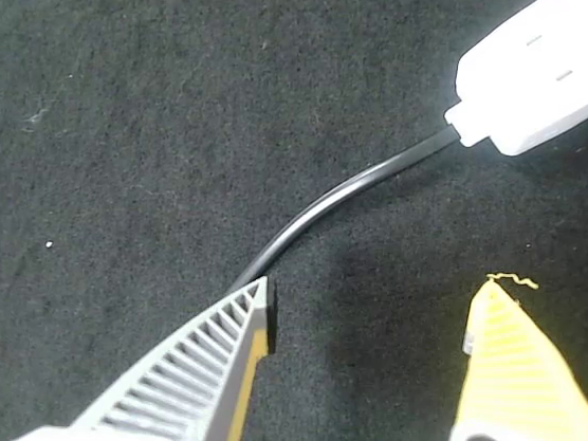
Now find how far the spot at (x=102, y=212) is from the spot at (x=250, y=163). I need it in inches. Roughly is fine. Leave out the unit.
2
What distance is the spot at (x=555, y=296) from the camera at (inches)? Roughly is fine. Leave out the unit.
5
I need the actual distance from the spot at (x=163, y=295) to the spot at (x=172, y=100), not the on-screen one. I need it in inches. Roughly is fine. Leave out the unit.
3
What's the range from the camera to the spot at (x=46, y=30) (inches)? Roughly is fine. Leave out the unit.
7
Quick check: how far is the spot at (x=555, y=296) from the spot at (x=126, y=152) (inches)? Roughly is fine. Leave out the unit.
6
